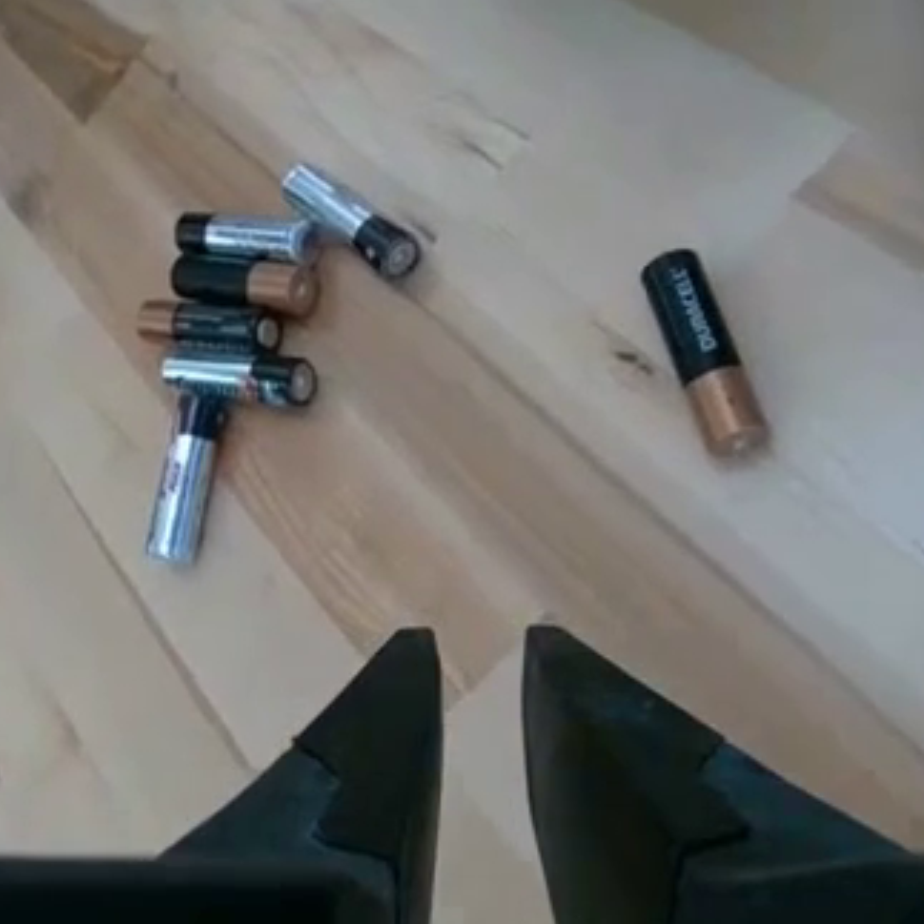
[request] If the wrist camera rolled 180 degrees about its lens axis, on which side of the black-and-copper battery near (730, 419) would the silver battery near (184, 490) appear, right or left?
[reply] right
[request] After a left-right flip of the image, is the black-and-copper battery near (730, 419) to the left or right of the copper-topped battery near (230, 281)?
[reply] left
